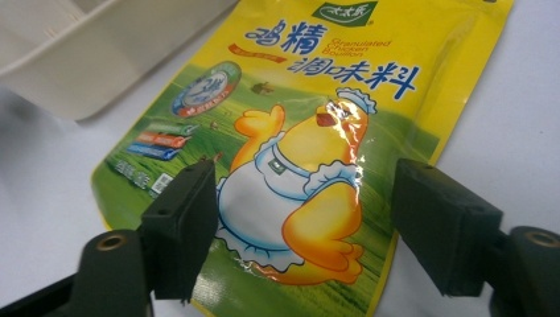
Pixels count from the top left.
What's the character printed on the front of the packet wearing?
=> It is wearing a white apron with frilly edges and a small frilly cap.
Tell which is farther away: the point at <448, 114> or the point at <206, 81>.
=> Of the point at <448, 114> and the point at <206, 81>, the more distant from the viewpoint is the point at <206, 81>.
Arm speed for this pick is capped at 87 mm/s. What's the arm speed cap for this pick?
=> 87 mm/s
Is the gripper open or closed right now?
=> The gripper is open, with its two jaws spread apart.
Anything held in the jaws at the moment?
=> It doesn't appear to be gripping anything; the yellow and green packet lies between and beyond the jaws.
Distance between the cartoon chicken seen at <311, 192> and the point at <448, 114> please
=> distance from the cartoon chicken seen at <311, 192> to the point at <448, 114> is roughly 0.066m
